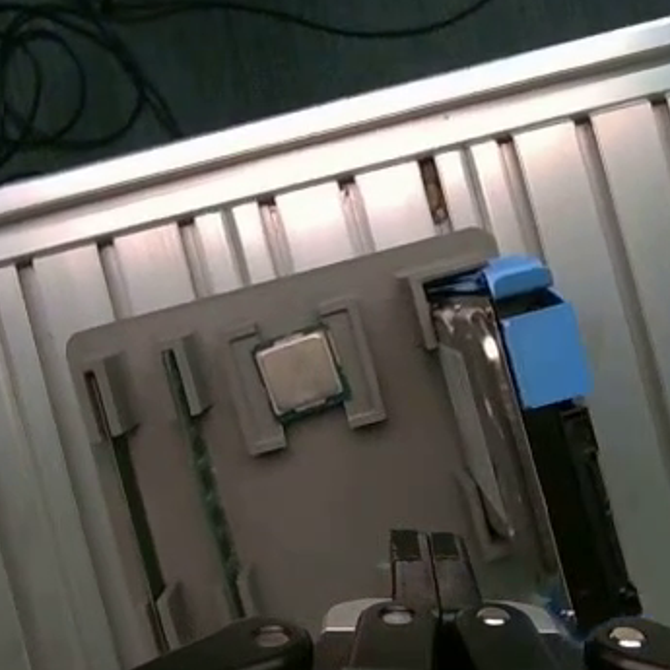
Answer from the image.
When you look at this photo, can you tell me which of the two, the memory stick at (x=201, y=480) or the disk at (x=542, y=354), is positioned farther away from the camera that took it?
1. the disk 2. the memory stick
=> 2.
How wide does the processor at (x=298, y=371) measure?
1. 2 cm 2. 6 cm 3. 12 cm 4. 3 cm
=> 4.
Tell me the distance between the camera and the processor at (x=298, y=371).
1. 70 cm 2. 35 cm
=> 2.
